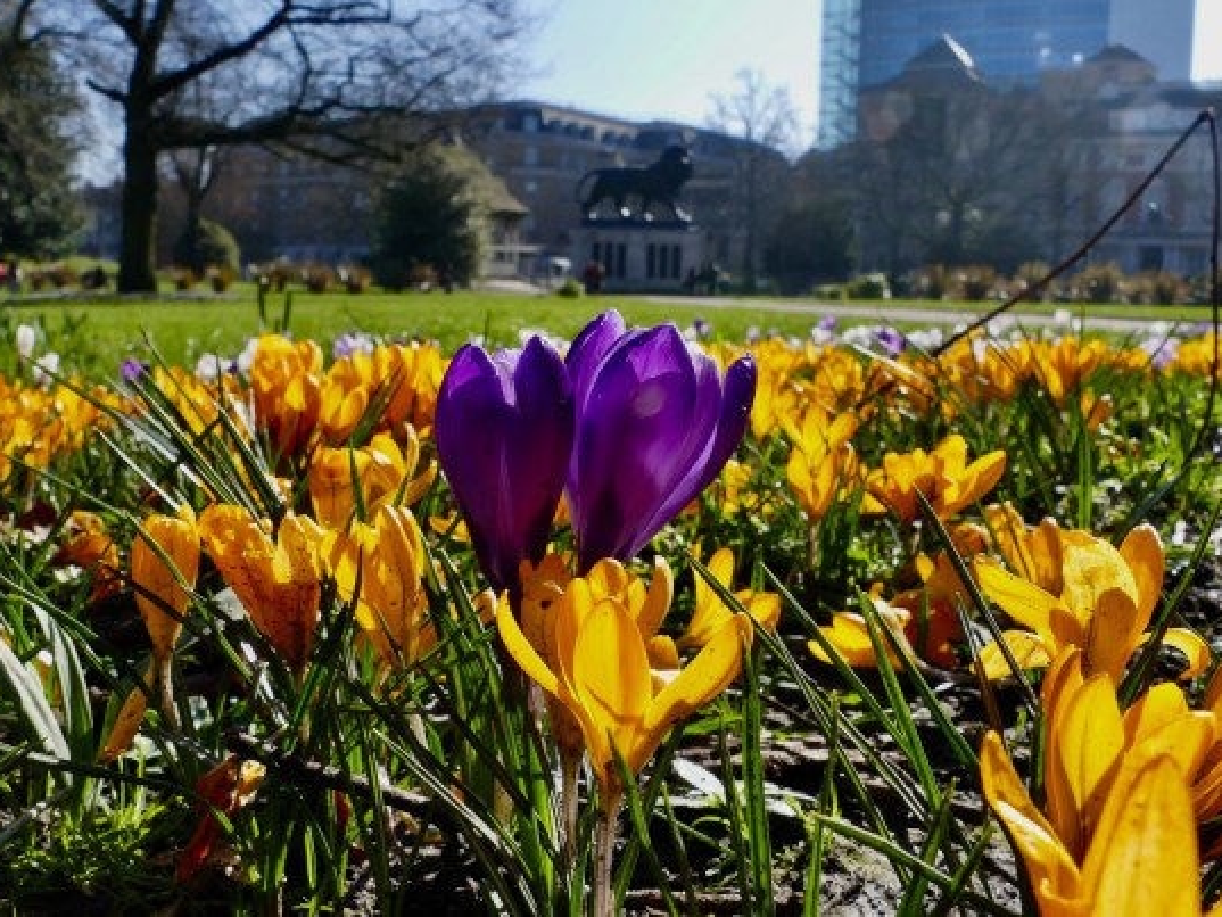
Prompt: The purple crocus flower @ x=647, y=431 from the yellow crocus flower @ x=620, y=676, distance? (Unit: cm) Digits only.
Response: 4.5

Prompt: How far is it from the crocus petal @ x=506, y=449 over to the spot at x=538, y=433? (Unit: cm) Digits only.
Response: 0.7

Prompt: For the log: distance between the spot at x=301, y=749 and the spot at x=581, y=417? (Unit: cm) Digits only.
Response: 8.0

Prompt: From the camera, how far is the purple crocus flower @ x=647, y=431? (Unit: cm) Digits only.
Response: 37.5

Prompt: Range to the spot at x=303, y=740? (Unit: cm) Digits only.
Response: 37.8

Prompt: How far away from the viewer does the yellow crocus flower @ x=620, y=676 sit? (Unit: cm) Digits only.
Response: 36.8

